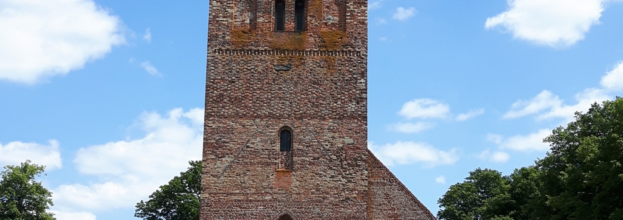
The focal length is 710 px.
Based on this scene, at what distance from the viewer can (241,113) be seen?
20219 millimetres

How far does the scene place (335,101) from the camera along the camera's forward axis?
20.4 m

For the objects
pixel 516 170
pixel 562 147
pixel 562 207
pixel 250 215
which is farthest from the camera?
pixel 516 170

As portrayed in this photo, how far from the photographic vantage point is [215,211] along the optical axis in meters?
19.5

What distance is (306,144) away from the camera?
20125 millimetres

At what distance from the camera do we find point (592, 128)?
28.2 metres

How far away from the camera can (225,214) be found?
19500 mm

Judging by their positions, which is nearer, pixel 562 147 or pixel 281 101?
pixel 281 101

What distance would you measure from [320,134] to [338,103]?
3.43ft

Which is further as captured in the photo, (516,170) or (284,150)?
(516,170)

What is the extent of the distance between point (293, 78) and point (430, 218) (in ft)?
19.3

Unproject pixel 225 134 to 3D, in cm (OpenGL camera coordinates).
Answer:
(-242, -70, -2005)

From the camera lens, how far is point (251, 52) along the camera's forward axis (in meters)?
20.7

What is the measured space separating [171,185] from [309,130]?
79.2 feet

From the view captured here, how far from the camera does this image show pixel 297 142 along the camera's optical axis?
20.1m

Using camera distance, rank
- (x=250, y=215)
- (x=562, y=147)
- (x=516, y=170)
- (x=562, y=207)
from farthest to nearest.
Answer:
(x=516, y=170) > (x=562, y=147) > (x=562, y=207) > (x=250, y=215)

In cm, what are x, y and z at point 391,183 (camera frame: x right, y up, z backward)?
(241, -221, -2156)

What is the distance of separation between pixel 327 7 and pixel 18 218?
22.6m

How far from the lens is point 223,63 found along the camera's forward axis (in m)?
20.6

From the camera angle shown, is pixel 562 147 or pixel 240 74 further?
pixel 562 147

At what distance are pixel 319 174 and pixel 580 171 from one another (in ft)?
33.4

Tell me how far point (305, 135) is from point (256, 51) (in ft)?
9.46

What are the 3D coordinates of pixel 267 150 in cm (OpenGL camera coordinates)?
(-123, -114, -2003)
